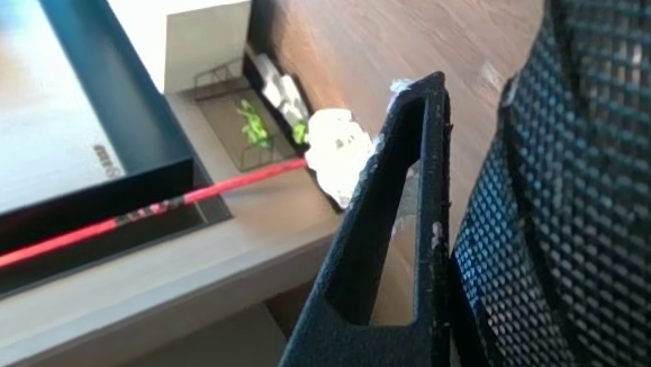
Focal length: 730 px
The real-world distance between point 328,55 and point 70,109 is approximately 0.97 m.
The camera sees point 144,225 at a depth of 2.64 m.
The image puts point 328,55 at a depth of 2.61 m.
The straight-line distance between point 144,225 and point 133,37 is 0.86 m.
